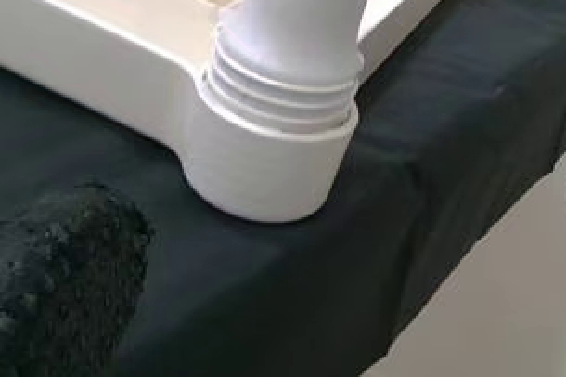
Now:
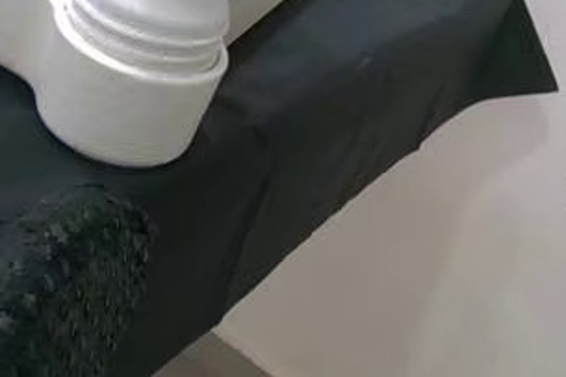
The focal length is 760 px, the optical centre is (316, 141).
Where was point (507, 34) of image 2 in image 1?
out of view
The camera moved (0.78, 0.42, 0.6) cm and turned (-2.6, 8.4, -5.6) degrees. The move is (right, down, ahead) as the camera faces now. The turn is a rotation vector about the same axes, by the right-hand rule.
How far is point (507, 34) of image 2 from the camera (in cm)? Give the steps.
Same point in image 1: out of view, so can't triangulate
Depth ≈ 65.4 cm
